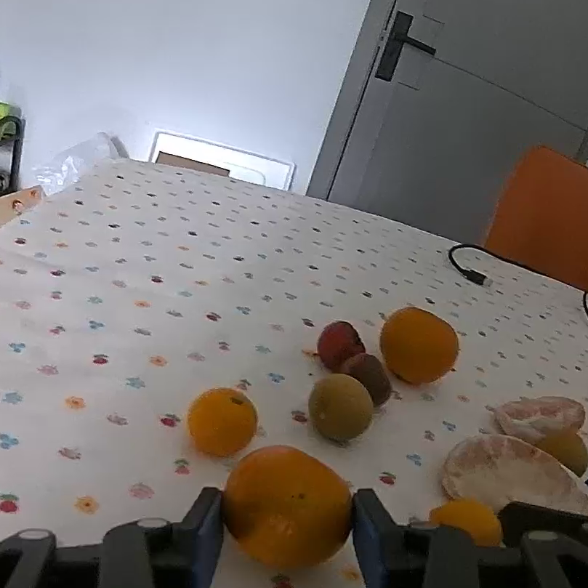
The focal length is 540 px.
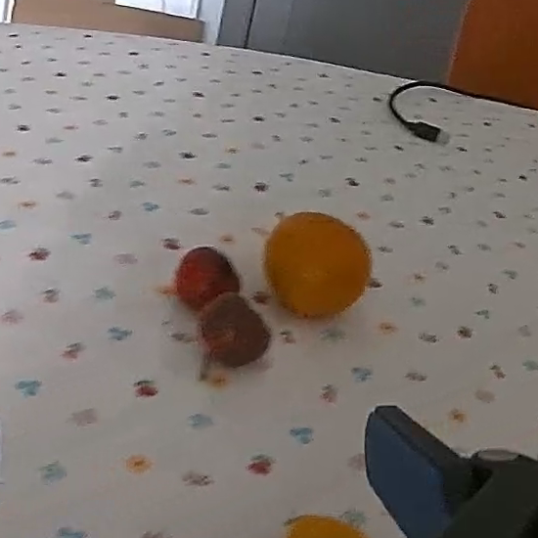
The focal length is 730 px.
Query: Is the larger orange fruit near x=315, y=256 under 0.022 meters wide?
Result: No
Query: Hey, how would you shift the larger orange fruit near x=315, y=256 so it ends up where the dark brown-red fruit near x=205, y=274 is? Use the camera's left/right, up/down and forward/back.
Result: Left by 0.041 meters, down by 0.006 meters, back by 0.005 meters
